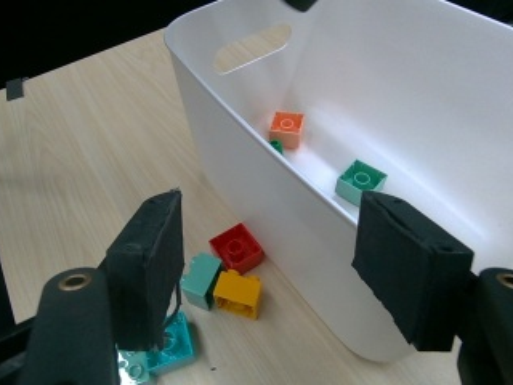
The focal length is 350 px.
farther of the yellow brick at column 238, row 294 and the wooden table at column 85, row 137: the wooden table
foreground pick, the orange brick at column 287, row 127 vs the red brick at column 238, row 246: the red brick
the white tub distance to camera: 22.7 centimeters
